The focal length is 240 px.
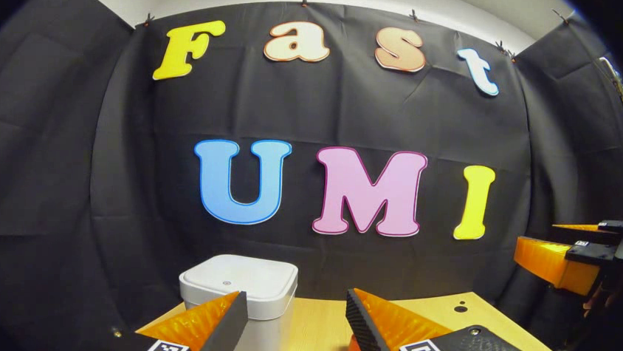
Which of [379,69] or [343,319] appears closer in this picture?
[343,319]

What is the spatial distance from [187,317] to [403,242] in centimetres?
78.6

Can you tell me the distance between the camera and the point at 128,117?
28.43 inches

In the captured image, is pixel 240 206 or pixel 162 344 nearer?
pixel 162 344

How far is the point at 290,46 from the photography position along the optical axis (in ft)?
2.55

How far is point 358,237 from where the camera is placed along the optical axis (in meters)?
0.77

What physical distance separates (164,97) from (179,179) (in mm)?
376

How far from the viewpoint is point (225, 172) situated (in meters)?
0.76

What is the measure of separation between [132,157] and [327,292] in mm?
979

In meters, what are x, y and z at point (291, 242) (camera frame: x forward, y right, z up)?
(0.783, -0.066, -0.263)

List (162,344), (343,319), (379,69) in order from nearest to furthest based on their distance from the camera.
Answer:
(162,344) → (343,319) → (379,69)

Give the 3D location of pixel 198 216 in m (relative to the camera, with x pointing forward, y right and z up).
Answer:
(0.787, -0.413, -0.168)

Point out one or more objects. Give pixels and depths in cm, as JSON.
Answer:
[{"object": "white garbage bin", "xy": [263, 339], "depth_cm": 33.7}]

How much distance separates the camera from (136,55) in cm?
71.9

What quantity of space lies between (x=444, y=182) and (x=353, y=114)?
0.41 m

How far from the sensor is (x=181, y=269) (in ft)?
2.64

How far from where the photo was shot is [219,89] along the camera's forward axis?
29.87 inches

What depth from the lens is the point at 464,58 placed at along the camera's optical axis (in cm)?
71.8
